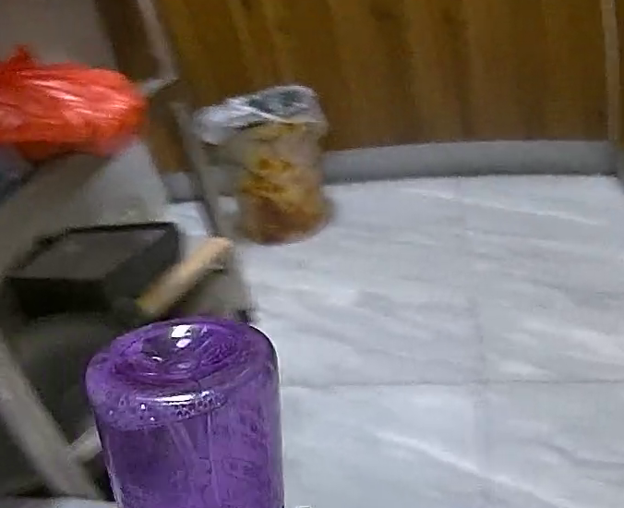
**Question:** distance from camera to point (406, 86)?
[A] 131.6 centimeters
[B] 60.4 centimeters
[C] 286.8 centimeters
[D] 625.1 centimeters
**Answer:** [A] 131.6 centimeters

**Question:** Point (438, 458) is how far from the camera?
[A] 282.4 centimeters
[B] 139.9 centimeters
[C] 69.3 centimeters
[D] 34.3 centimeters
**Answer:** [C] 69.3 centimeters

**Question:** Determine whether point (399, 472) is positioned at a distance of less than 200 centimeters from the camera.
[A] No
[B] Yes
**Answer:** [B] Yes

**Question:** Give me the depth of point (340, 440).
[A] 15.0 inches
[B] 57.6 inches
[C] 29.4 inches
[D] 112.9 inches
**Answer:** [C] 29.4 inches

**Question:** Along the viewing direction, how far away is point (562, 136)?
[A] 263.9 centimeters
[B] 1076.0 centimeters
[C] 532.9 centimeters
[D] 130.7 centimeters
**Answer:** [D] 130.7 centimeters

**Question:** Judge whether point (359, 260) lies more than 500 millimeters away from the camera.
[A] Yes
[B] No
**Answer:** [A] Yes

